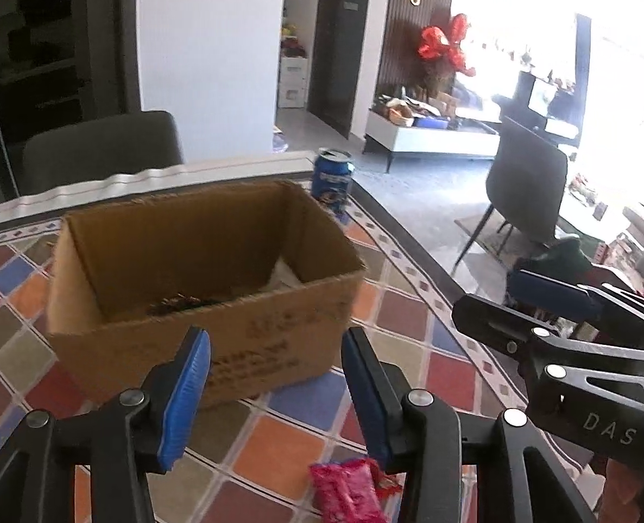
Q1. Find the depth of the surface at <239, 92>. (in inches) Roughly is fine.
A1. About 50 inches from the camera.

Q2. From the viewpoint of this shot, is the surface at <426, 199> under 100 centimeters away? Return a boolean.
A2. False

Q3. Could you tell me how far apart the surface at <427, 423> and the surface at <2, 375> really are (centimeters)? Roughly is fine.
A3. That's roughly 43 centimeters.

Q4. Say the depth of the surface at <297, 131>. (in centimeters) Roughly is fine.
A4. Its depth is about 291 centimeters.

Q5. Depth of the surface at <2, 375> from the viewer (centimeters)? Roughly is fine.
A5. 23 centimeters.

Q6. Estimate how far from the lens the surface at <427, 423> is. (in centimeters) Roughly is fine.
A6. It's roughly 7 centimeters from the lens.

